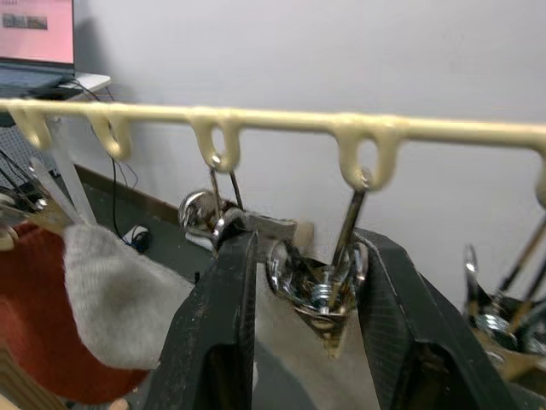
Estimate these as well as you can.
| depth at point [445, 62] | 60.7 cm |
| measured depth of point [11, 28] | 97.2 cm |
| point [370, 348] camera range | 7.7 cm |
| camera depth of point [370, 278] | 8.0 cm |
| depth at point [31, 22] | 95.4 cm |
| camera-to-point [356, 308] distance | 8.9 cm |
| distance from camera to point [217, 300] | 6.8 cm |
